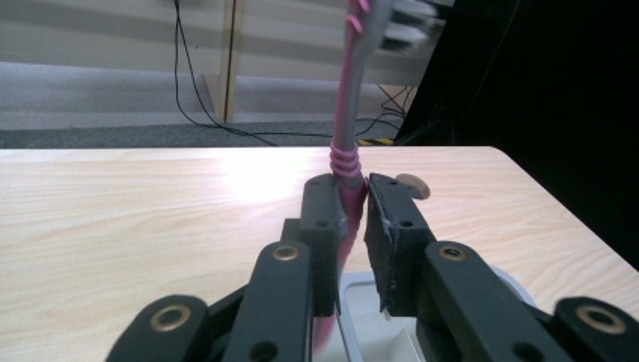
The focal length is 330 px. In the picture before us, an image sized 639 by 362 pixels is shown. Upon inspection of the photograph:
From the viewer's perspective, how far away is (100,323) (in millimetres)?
221

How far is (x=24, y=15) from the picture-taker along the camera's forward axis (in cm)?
101.5

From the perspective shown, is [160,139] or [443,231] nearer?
[443,231]

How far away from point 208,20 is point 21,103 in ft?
2.725

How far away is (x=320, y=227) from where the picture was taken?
0.258 ft

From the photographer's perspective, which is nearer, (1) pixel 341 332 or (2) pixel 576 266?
(1) pixel 341 332

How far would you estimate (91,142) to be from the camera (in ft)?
4.169

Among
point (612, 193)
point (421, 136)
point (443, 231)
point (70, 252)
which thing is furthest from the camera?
point (421, 136)

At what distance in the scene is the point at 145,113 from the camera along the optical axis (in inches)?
57.63

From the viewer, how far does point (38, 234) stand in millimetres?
257

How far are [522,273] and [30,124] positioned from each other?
1.639 metres

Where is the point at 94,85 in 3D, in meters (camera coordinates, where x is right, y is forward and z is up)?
(-1.028, 1.478, 0.438)

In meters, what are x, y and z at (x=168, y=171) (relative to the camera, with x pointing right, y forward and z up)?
(-0.159, 0.343, 0.011)

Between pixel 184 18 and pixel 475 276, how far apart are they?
1.384 metres

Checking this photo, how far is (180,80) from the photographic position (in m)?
1.387

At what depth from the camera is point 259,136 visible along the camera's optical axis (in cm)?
159.4

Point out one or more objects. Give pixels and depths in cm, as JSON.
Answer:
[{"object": "pink handle", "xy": [347, 162], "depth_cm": 9.6}]

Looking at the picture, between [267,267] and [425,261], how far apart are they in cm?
3.4
